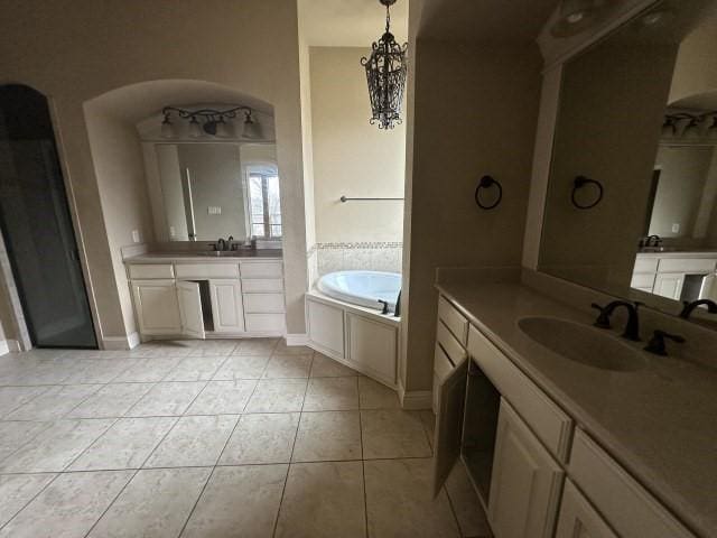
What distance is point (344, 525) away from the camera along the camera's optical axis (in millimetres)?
1181

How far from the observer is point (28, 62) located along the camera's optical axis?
219cm

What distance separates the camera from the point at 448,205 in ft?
5.25

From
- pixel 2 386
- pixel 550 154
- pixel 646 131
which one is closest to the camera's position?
pixel 646 131

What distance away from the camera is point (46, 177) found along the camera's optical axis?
239 cm

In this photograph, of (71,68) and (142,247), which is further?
(142,247)

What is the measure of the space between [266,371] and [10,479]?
135cm

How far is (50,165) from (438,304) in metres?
3.37

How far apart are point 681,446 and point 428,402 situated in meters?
1.44

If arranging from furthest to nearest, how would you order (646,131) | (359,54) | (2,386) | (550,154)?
(359,54)
(2,386)
(550,154)
(646,131)

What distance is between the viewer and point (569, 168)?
4.59ft

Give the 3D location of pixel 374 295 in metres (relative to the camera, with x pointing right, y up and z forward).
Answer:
(0.18, -0.29, 3.07)

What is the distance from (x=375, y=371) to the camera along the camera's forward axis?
212 centimetres

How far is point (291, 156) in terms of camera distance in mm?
2395

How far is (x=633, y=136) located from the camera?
1.10m

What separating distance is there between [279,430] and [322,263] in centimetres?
185

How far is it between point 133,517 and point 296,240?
1938 mm

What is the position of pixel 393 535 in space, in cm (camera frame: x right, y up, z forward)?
(15, -110, 114)

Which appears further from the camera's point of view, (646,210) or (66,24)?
(66,24)

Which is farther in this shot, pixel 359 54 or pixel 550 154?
pixel 359 54

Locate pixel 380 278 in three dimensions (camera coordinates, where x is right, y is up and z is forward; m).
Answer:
(0.25, -0.11, 3.11)

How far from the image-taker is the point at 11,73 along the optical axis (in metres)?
2.19

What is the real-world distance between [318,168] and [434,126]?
1.77m
